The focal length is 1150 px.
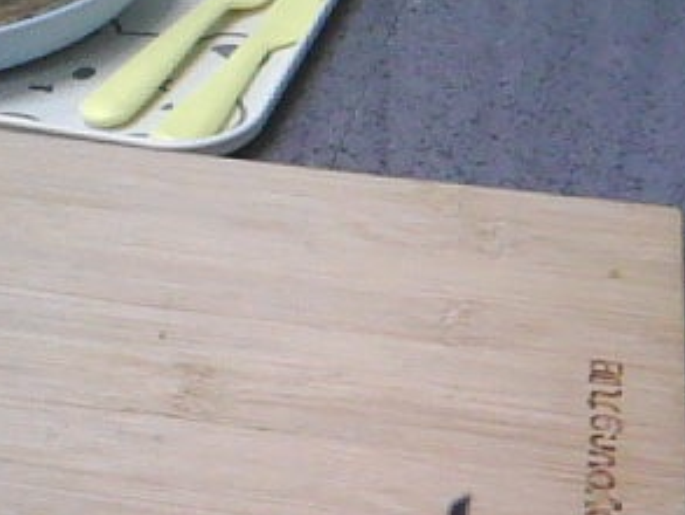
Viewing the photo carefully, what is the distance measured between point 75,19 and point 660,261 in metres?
0.261

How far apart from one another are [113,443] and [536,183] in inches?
7.98

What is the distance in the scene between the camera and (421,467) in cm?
31.0

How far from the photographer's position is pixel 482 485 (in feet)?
1.000

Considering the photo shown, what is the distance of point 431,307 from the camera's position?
0.362 m

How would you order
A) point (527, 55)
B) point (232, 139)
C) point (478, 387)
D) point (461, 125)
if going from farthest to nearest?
point (527, 55), point (461, 125), point (232, 139), point (478, 387)

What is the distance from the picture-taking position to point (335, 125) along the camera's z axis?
0.478 meters

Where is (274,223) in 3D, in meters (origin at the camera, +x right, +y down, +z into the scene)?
(-0.023, -0.011, 0.397)

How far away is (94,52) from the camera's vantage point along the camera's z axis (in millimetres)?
519

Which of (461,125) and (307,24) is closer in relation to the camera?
(461,125)

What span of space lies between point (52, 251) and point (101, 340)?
0.159ft

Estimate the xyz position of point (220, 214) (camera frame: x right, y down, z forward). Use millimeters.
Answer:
(-42, -15, 401)

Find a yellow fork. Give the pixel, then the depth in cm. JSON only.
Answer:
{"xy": [169, 38], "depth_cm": 50.8}

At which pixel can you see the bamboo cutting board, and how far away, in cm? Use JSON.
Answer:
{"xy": [190, 427], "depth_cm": 32.4}

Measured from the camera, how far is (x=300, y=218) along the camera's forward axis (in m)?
0.399

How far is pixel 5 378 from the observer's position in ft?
1.115

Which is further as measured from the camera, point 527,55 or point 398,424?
point 527,55

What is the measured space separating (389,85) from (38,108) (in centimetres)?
14.6

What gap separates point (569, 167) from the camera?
1.487 feet
